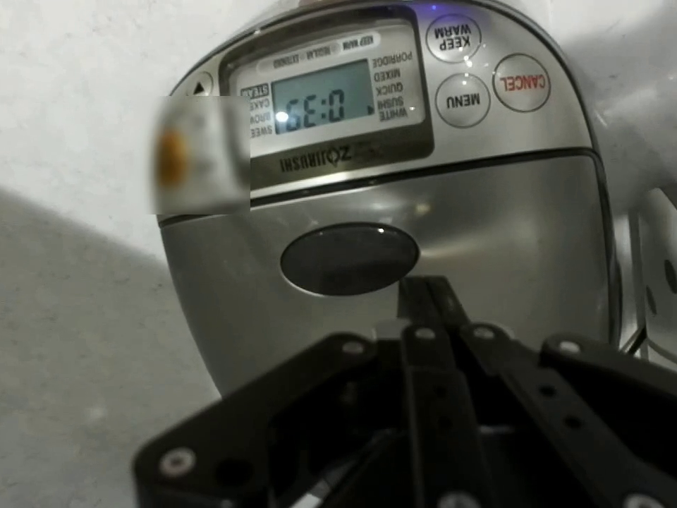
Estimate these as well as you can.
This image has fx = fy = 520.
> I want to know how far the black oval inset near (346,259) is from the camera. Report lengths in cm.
21.7
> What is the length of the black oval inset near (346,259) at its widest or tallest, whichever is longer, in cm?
5.9
